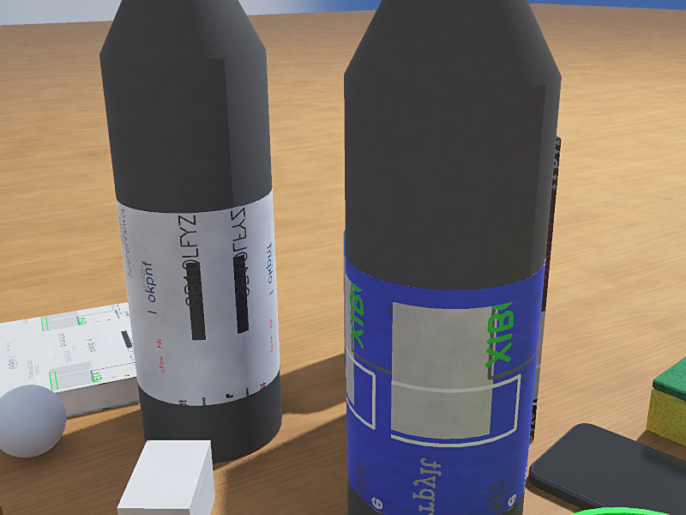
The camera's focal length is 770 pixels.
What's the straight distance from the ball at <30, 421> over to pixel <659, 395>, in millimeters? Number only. 374
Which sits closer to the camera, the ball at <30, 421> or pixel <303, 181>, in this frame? ball at <30, 421>
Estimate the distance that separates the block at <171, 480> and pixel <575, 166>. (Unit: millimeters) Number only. 886
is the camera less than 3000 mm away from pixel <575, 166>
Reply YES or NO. YES
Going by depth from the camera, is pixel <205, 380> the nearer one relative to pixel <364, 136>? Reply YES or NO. NO
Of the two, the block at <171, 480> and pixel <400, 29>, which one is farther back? block at <171, 480>
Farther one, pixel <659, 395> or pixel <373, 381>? pixel <659, 395>
